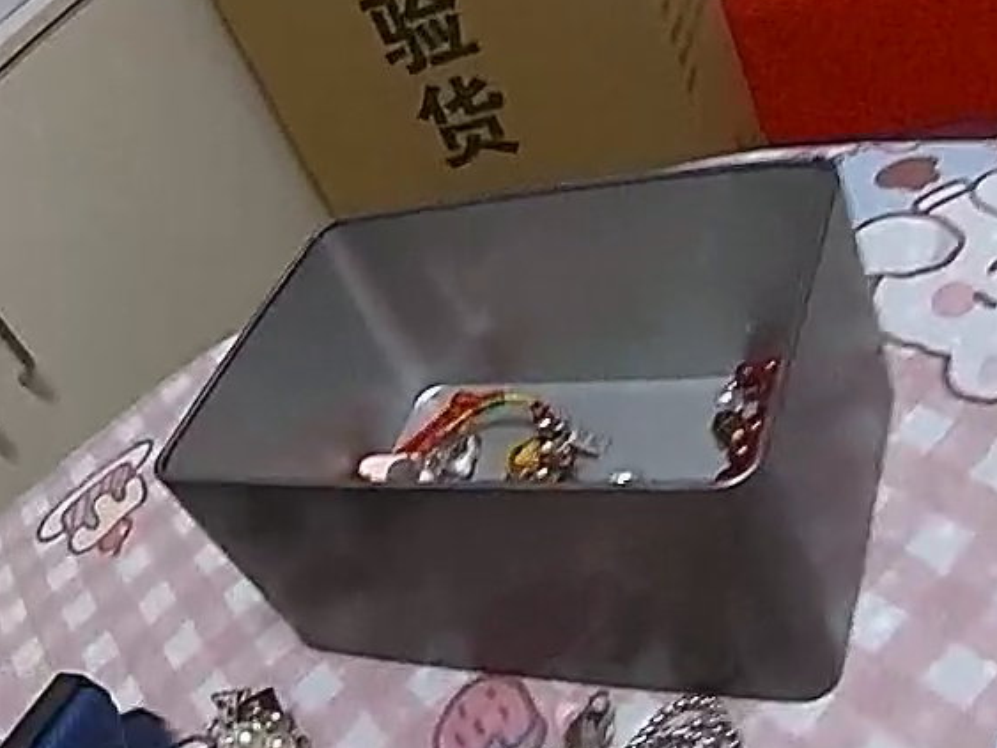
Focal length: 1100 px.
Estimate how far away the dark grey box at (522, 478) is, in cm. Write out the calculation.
Actual size ~ 11.4 cm
Opposite edges: (505, 670), (548, 189)
Apparent size = sqrt((548 - 505)**2 + (670 - 189)**2) = 483 px
Distance = focal length * actual size / apparent size = 1100 * 11.4 / 483 = 26.0 cm
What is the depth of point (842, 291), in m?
0.218
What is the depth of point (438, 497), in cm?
19.9
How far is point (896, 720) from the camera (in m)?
0.201
